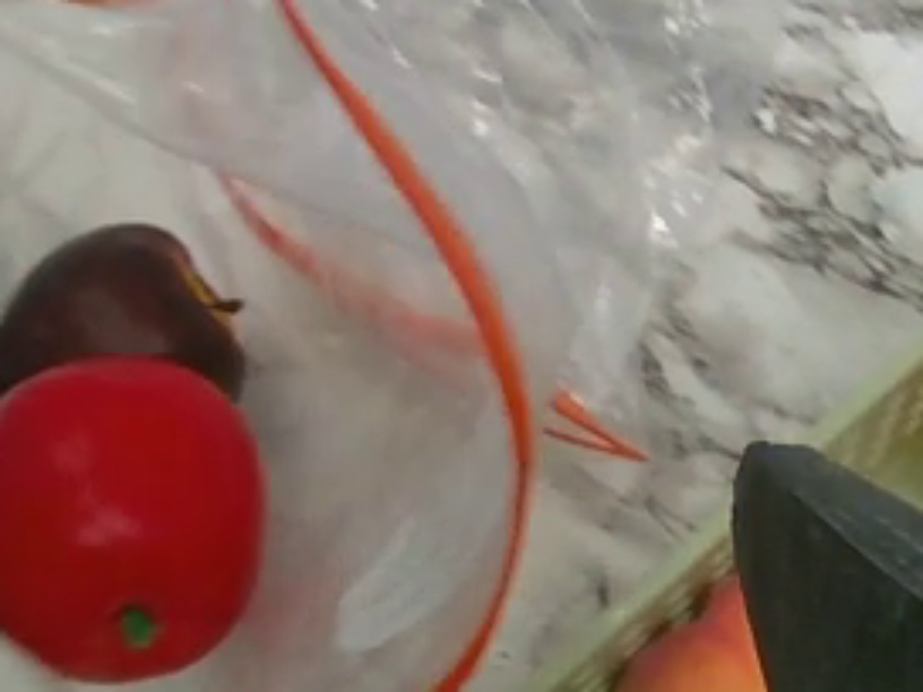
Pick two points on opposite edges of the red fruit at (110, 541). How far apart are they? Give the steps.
Actual size ≈ 7.5 cm
Endpoints: (110, 357), (110, 680)
Size in the image = 680 − 357 = 323 px
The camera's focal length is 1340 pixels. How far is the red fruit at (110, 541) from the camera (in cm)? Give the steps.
Depth = focal length × actual size ÷ size in the image = 1340 × 7.5 ÷ 323 = 31.1 cm
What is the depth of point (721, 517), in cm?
31.1
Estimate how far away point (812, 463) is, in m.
0.132
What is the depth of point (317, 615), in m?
0.407
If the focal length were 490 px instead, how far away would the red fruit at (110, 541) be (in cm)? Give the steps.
Depth = focal length × actual size ÷ size in the image = 490 × 7.5 ÷ 323 = 11.4 cm
